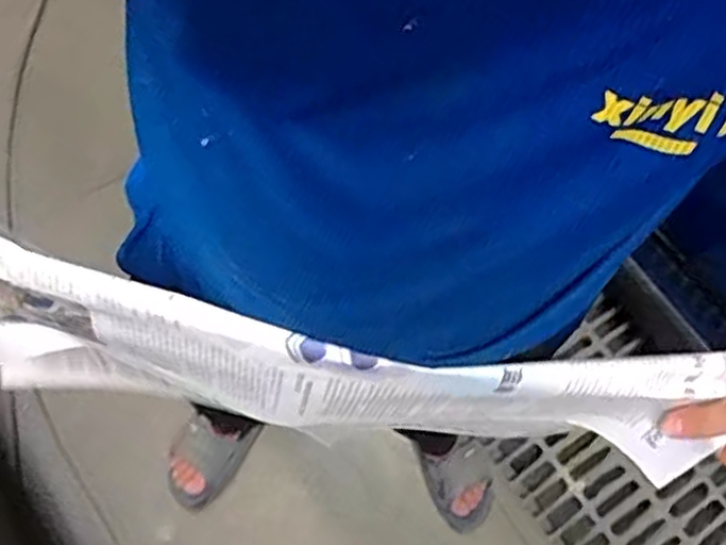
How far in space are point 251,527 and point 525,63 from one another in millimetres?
1224

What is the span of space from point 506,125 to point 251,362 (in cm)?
22.1

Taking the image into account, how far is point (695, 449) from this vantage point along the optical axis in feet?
1.685

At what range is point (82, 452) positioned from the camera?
1364mm

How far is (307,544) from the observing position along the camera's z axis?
4.454 ft

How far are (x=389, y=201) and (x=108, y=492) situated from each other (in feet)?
3.897

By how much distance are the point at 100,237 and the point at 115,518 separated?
549 mm

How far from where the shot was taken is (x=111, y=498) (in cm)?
135.6

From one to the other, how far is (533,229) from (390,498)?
1140 mm

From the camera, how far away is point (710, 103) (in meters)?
0.283

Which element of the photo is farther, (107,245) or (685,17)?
(107,245)

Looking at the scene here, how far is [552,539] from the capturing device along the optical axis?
1.348 m

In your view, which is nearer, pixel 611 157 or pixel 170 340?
pixel 611 157

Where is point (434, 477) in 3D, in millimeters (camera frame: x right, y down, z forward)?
(126, 360, 1344)

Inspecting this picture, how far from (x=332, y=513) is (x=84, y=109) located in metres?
0.899

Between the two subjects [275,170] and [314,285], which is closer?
[275,170]

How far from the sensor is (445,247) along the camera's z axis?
354mm

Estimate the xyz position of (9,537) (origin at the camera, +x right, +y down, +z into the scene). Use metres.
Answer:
(-0.589, 0.441, 1.311)

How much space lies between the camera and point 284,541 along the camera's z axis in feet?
4.450

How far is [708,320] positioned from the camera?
2.855 feet

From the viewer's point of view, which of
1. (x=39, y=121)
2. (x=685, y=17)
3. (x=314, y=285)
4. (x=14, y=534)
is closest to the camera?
(x=685, y=17)

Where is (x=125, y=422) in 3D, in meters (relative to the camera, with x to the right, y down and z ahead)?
(-0.420, 0.266, 1.386)

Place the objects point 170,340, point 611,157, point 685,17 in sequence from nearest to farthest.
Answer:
point 685,17 → point 611,157 → point 170,340
